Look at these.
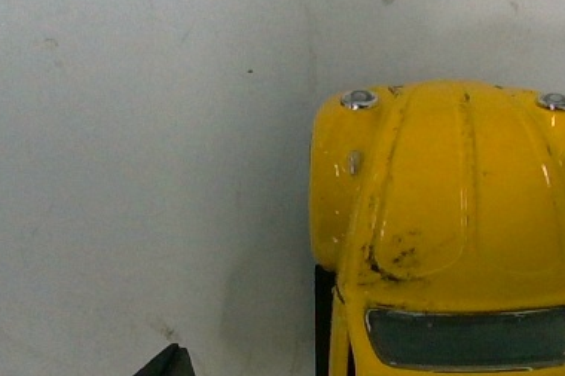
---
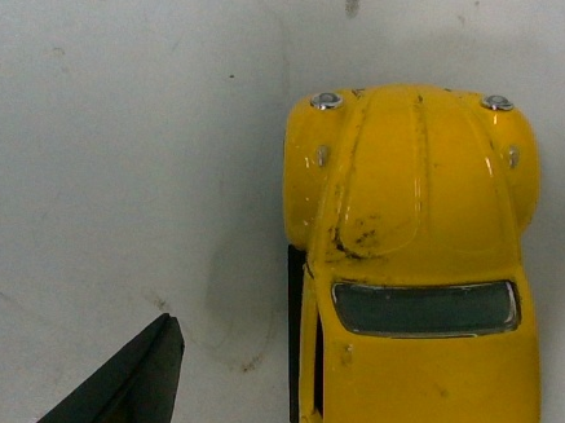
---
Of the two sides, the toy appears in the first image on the right.
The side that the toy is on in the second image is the right.
